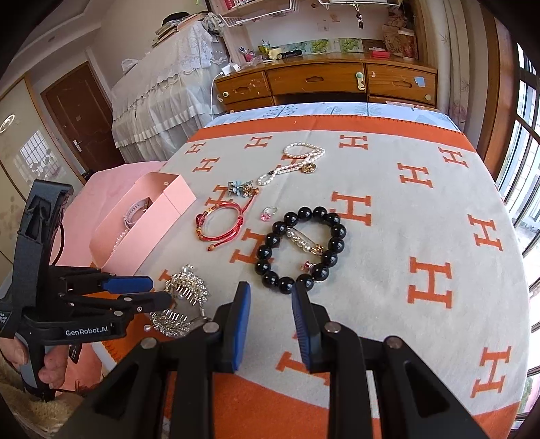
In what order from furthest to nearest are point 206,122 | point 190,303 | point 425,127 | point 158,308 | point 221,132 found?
point 206,122
point 221,132
point 425,127
point 190,303
point 158,308

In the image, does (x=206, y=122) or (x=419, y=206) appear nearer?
(x=419, y=206)

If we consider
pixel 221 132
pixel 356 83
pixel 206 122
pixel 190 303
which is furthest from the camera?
pixel 206 122

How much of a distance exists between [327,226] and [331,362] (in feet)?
0.514

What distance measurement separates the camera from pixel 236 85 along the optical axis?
0.999 meters

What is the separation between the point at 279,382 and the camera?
4.76 inches

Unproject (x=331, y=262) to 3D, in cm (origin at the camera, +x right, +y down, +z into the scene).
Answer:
(5.2, 3.6, 16.9)

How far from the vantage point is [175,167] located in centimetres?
42.1

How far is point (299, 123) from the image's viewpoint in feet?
1.272

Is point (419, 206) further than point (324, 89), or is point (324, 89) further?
point (324, 89)

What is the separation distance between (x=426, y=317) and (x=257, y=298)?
0.487ft

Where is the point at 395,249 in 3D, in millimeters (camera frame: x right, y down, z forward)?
(117, 26, 167)

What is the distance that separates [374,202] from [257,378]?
20.7 centimetres

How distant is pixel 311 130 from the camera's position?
35.6 centimetres

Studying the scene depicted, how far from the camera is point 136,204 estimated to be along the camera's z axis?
323 mm

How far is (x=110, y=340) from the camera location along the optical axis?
17.2 cm

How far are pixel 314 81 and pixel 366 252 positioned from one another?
96.8cm

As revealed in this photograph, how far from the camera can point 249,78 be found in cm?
94.1

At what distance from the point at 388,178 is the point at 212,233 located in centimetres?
22.9

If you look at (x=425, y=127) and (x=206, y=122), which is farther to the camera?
(x=206, y=122)

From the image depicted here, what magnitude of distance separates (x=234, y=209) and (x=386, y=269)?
18.8 cm

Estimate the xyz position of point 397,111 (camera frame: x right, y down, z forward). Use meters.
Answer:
(0.283, -0.248, 0.359)

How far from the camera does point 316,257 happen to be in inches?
7.32
